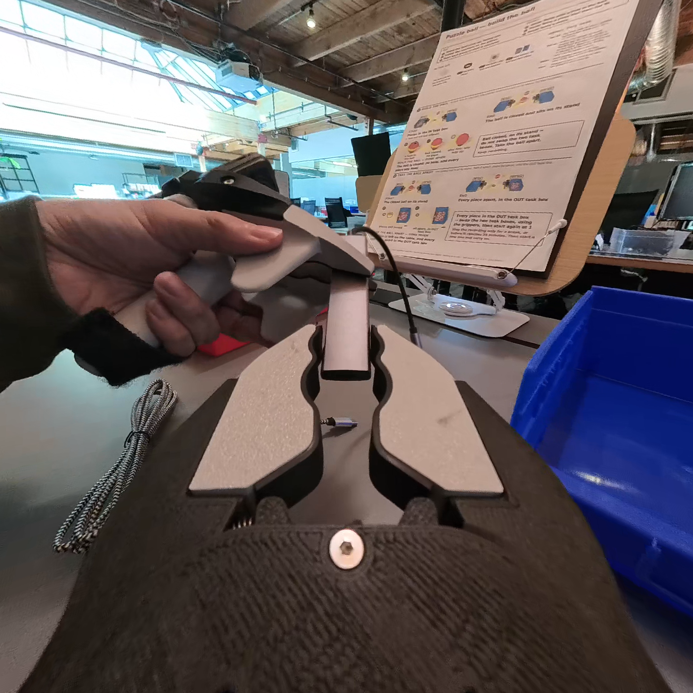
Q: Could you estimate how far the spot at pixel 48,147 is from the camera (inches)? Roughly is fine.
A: It's 193 in away.
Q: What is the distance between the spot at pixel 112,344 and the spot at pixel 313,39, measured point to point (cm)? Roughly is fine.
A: About 683 cm, straight-line.
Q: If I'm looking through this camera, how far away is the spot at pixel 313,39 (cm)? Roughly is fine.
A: 475 cm, roughly.
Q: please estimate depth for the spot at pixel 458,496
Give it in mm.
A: Depth: 63 mm.
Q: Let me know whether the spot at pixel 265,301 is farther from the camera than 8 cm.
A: yep
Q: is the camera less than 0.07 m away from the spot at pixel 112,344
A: nope
